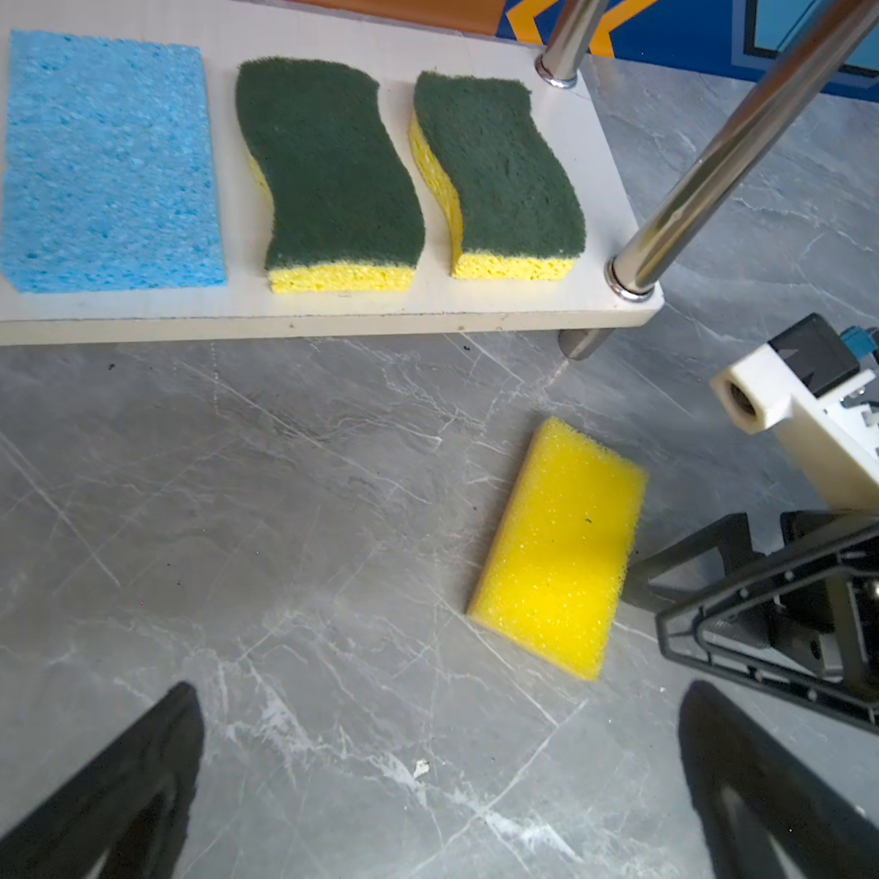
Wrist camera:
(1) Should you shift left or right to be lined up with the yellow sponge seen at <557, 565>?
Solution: Right, that's it.
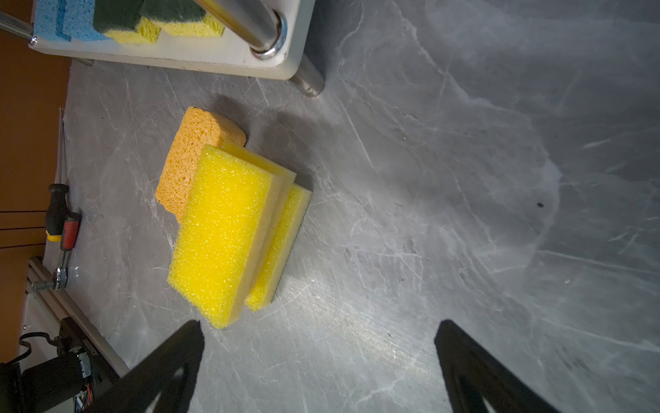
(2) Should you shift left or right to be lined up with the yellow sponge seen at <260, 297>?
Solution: Left, that's it.
